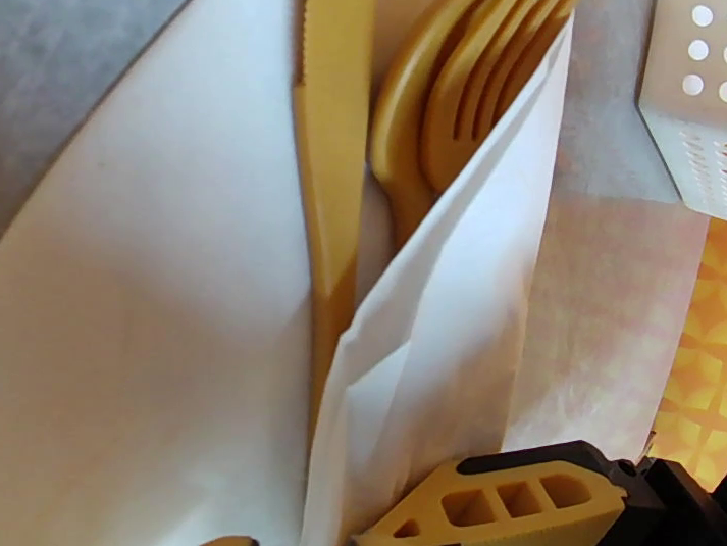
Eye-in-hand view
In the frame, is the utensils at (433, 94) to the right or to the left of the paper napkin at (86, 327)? right
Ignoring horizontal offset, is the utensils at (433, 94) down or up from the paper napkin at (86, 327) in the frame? up
